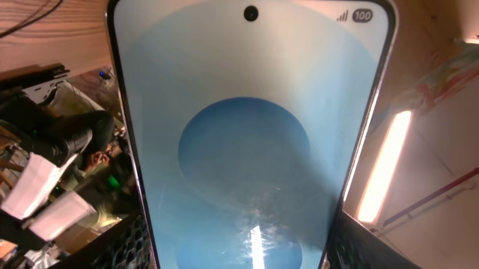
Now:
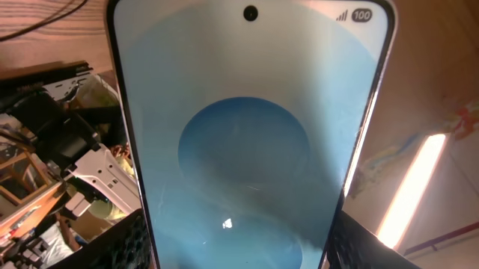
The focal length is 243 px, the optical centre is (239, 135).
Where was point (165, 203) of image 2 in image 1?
moved
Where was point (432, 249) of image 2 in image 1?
[408, 218]
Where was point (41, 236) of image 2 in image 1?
[25, 255]
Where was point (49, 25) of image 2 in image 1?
[24, 28]
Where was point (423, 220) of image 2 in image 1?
[399, 192]
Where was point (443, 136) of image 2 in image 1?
[409, 113]
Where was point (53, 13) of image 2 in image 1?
[28, 15]
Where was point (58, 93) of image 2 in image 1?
[38, 96]
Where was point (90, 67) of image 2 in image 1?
[66, 69]
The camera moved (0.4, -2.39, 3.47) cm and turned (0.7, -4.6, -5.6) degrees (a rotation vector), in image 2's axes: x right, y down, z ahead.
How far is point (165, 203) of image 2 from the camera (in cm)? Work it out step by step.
Same point in image 1: it moved, so can't triangulate
Estimated depth ≈ 8.5 cm
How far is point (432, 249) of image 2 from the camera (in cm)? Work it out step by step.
Same point in image 1: (408, 218)
Lens distortion: small
Corrected for the turn = (408, 218) rotated by (-0.7, 4.6, 5.6) degrees = (430, 245)
Parallax in y = 245 − 249 = -4 px, too small to triangulate
Estimated depth ≈ 199.1 cm
